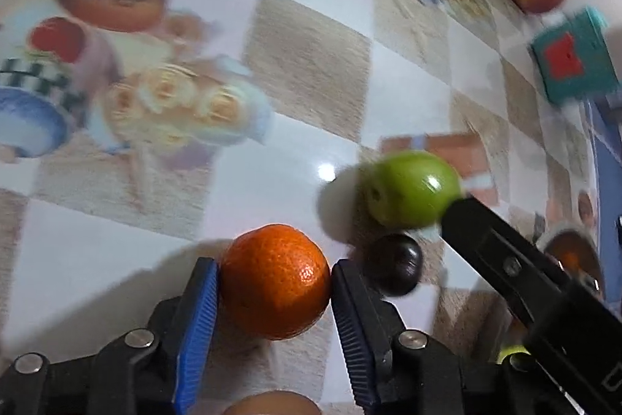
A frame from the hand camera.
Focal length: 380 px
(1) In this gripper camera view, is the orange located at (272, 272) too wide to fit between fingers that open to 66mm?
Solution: no
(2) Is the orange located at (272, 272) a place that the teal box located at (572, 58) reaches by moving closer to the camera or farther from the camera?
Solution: closer
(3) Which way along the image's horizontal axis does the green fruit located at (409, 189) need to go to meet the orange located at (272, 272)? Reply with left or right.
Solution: left
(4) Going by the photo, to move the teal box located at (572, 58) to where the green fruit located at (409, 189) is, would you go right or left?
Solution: left
